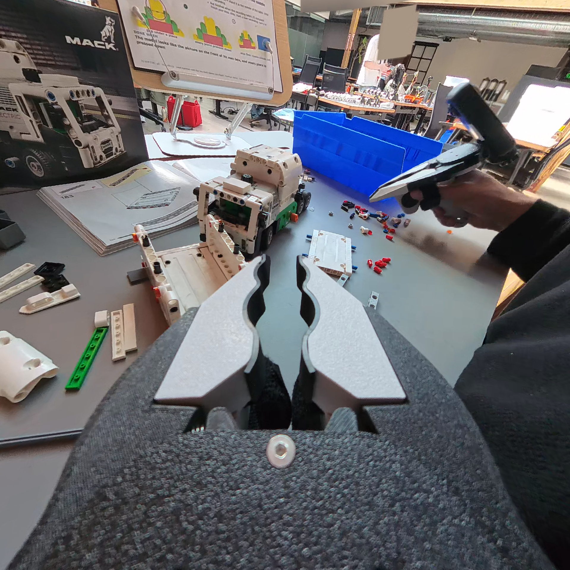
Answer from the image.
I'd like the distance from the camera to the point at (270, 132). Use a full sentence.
From where the picture was taken, the point at (270, 132) is about 79.4 centimetres away.
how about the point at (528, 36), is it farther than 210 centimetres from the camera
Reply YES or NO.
YES
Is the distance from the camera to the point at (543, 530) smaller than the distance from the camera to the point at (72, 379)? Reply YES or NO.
YES
